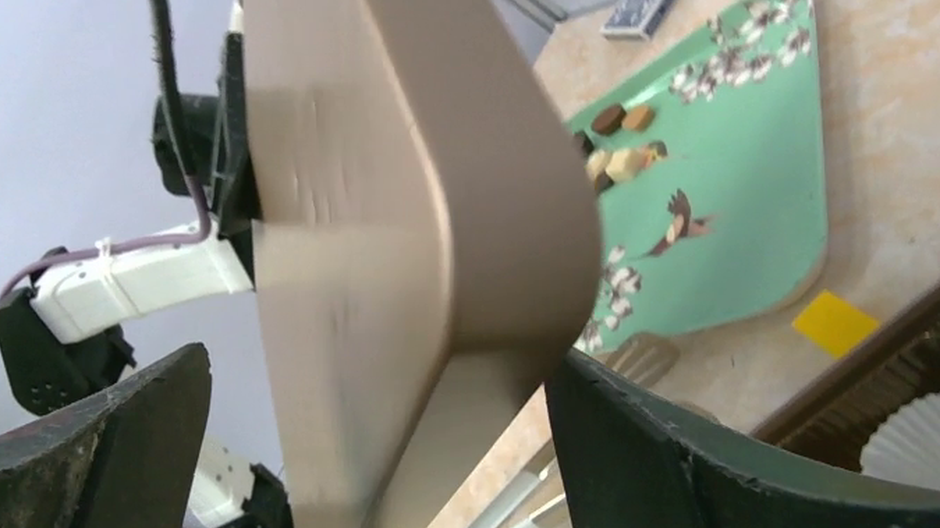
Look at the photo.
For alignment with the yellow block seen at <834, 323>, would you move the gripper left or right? Right.
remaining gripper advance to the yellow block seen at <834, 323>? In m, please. 0.093m.
